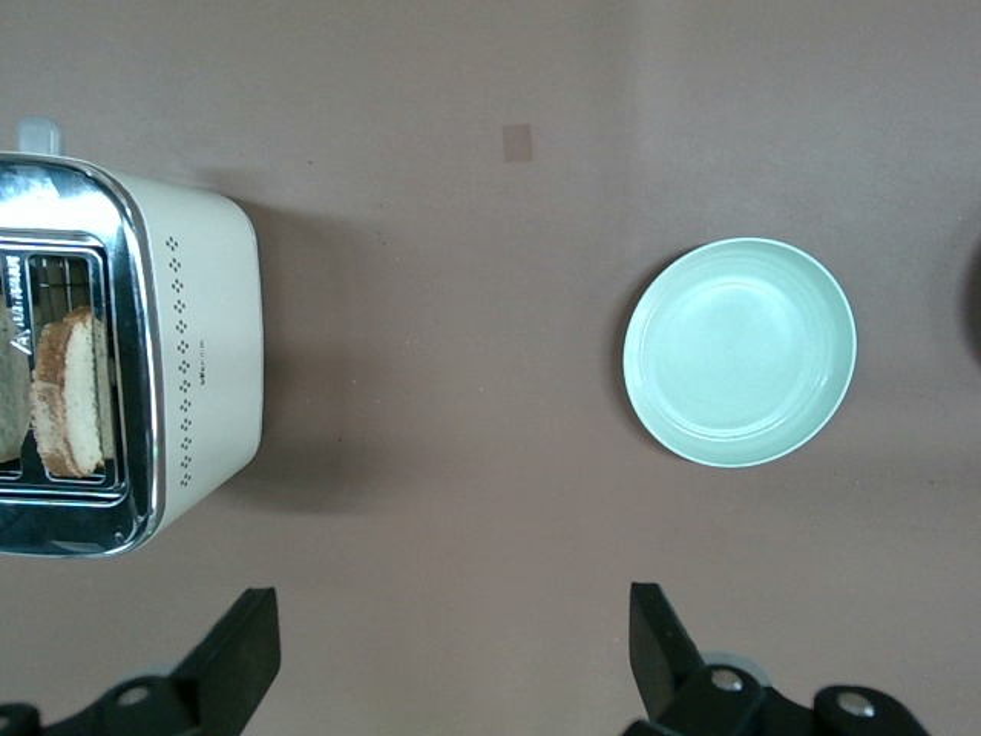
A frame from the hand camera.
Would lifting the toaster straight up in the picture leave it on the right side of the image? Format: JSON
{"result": "no"}
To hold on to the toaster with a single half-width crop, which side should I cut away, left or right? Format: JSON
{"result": "right"}
